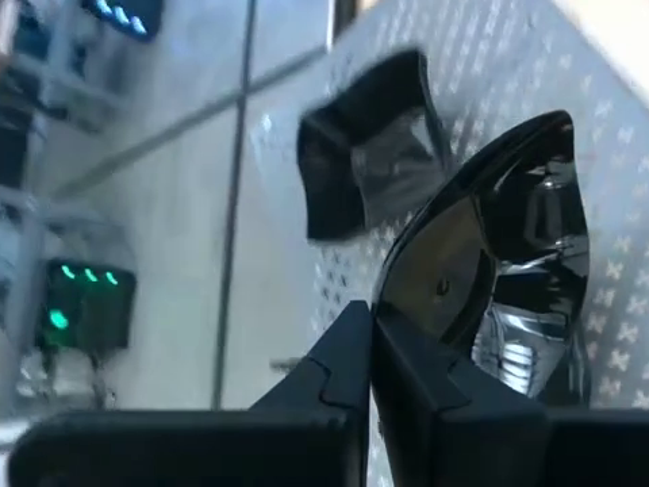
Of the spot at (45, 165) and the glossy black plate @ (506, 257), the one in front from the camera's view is the glossy black plate @ (506, 257).
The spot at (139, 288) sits 8.4 feet from the camera.
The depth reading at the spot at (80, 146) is 11.9 feet.
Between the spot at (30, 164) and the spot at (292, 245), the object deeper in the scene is the spot at (30, 164).
